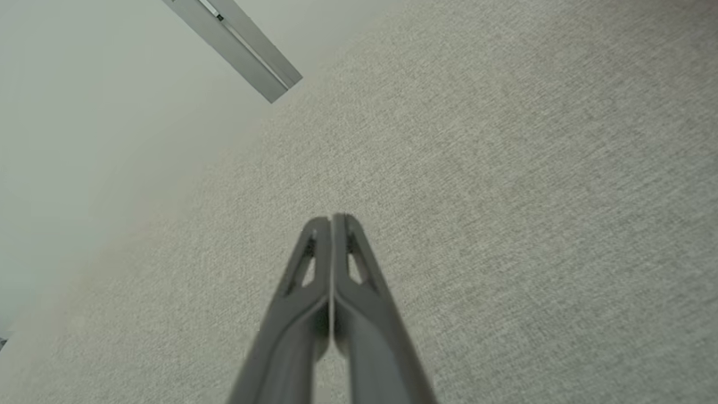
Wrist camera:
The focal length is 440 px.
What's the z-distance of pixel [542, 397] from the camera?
15.2 centimetres
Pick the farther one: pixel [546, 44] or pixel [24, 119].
pixel [24, 119]
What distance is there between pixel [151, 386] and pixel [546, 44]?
30.7 centimetres
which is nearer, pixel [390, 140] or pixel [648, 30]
pixel [648, 30]
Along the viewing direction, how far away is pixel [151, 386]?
27.1 centimetres
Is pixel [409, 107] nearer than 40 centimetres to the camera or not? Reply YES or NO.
YES
